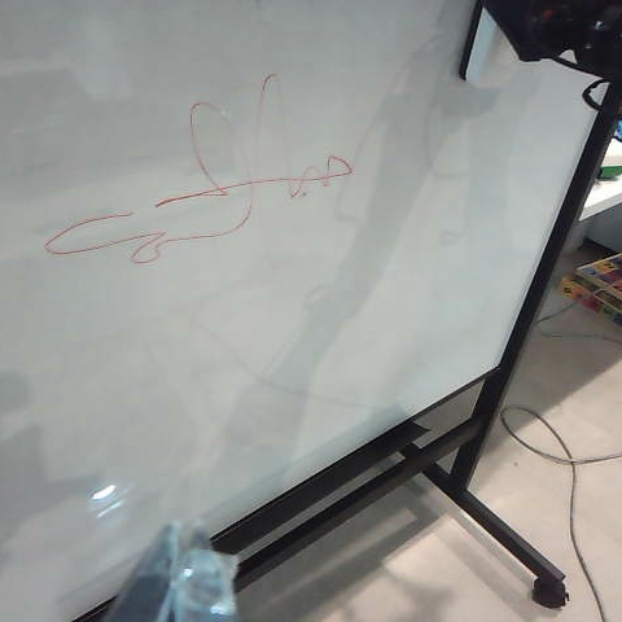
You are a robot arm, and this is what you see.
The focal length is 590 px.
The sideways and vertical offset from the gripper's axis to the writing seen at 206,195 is 24 millimeters to the left and 73 millimeters down.
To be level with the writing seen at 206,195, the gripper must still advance 415 millimeters.
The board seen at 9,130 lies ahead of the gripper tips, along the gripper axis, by 324 millimeters.
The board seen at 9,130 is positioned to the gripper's left.
